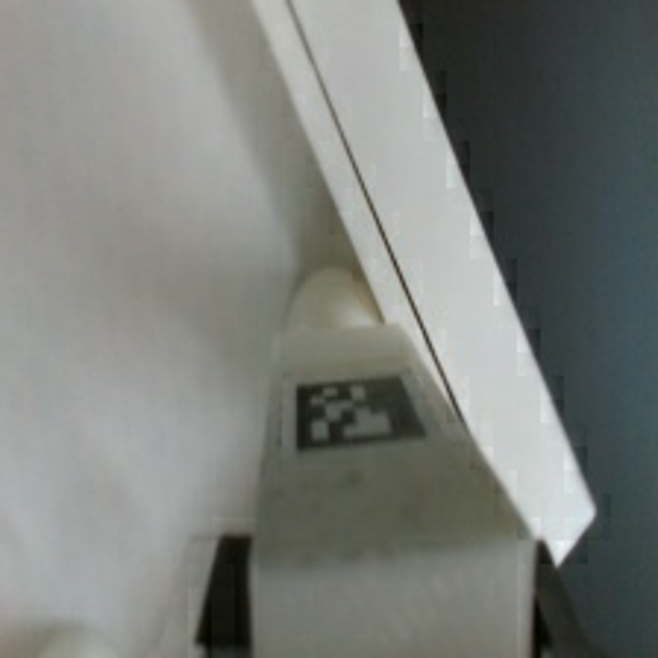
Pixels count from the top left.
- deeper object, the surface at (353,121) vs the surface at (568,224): surface at (568,224)
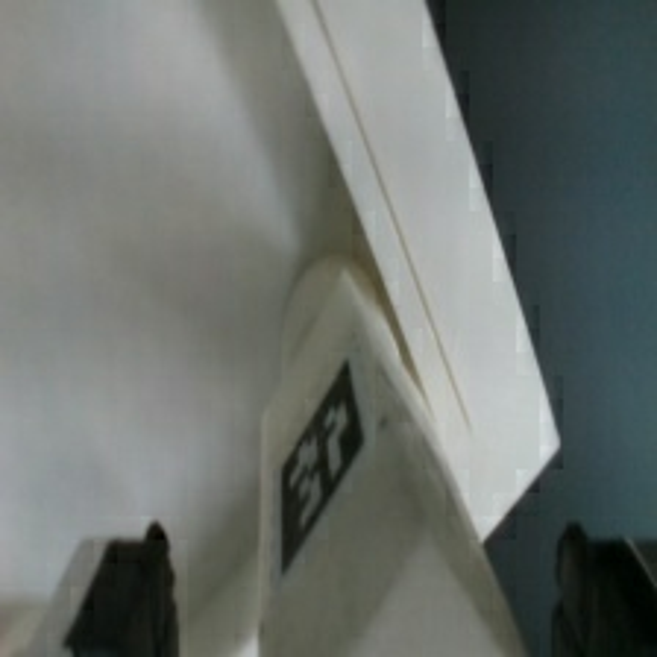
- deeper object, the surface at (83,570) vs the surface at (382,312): surface at (382,312)
